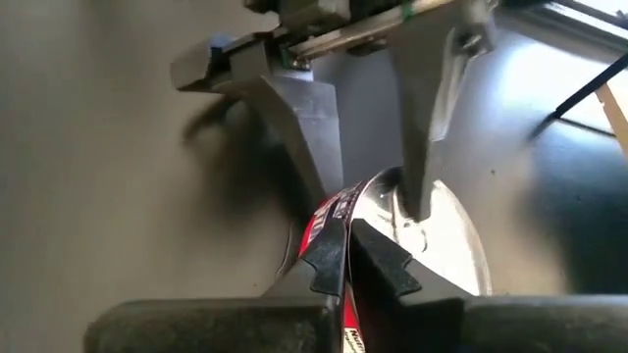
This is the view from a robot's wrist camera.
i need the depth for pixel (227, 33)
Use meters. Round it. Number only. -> 0.23
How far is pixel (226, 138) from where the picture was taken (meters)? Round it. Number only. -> 0.18
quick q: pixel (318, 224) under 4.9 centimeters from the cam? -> No
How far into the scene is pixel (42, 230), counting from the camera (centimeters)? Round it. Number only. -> 14
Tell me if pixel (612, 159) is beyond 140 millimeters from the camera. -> Yes
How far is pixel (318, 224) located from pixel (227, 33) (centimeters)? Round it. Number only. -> 18
